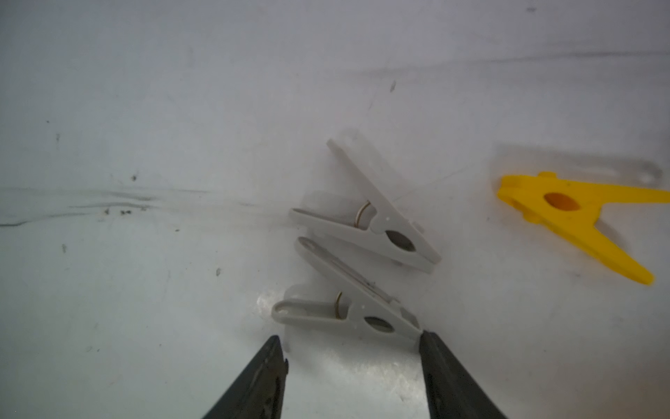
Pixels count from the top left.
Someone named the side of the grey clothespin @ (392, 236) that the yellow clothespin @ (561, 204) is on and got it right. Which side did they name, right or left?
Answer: right
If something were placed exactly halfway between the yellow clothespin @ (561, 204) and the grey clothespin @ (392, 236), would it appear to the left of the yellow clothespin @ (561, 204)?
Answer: yes
